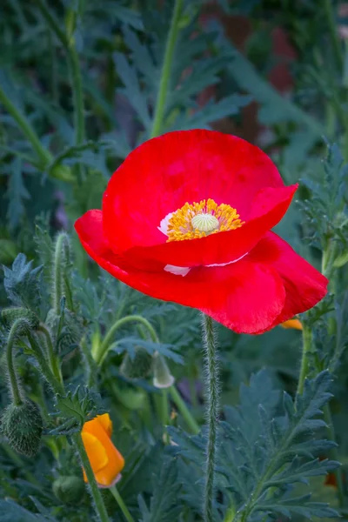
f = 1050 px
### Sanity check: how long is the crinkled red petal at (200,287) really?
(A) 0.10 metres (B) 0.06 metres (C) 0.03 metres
(B) 0.06 metres

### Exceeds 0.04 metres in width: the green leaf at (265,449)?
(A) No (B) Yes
(B) Yes

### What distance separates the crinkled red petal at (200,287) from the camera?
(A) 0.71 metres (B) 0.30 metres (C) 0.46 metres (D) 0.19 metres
(B) 0.30 metres

